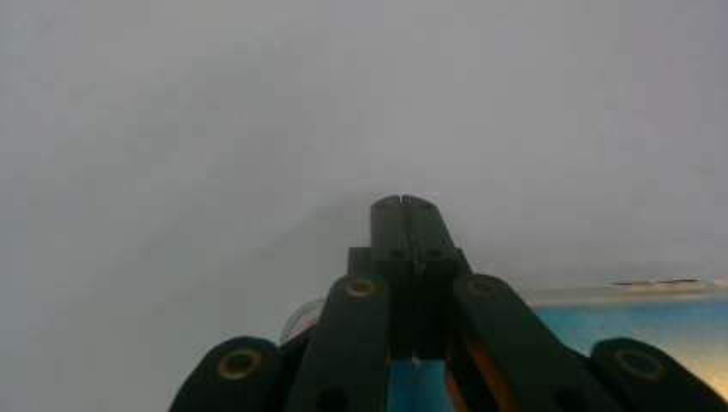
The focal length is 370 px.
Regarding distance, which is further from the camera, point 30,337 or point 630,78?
point 630,78

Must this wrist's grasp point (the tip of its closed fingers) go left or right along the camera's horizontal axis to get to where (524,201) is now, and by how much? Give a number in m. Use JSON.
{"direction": "right", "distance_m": 0.041}

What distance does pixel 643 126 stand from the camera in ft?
0.423

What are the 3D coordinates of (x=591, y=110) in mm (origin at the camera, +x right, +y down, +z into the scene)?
(80, -34, 131)

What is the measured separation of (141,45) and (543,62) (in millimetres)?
148

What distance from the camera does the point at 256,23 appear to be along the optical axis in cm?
14.0

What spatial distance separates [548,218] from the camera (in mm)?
116

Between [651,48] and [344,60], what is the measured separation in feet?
0.385

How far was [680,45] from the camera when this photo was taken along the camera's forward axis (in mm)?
142

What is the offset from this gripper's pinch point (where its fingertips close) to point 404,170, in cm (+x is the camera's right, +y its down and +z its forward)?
(0.3, -1.9, 0.7)

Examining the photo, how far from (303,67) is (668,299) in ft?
0.427

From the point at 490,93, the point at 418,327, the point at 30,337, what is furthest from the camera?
the point at 490,93

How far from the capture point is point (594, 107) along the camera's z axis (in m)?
0.131

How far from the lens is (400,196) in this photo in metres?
0.120

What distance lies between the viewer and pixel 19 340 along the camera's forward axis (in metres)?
0.100

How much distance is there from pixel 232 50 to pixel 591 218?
0.444 ft

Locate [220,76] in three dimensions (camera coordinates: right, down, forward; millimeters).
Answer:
(-51, -46, 131)

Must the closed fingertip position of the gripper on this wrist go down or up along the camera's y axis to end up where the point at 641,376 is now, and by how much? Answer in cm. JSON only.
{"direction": "down", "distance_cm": 1.8}

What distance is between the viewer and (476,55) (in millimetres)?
138

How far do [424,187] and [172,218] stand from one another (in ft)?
0.257

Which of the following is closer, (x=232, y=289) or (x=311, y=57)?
(x=232, y=289)

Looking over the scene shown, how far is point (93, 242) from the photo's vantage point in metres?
0.110

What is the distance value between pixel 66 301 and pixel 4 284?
19 mm

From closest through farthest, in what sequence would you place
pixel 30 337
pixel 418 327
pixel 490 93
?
1. pixel 418 327
2. pixel 30 337
3. pixel 490 93

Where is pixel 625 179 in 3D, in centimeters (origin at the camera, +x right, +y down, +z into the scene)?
(8.6, -0.9, 12.2)

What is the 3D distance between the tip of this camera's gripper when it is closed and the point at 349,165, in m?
0.026
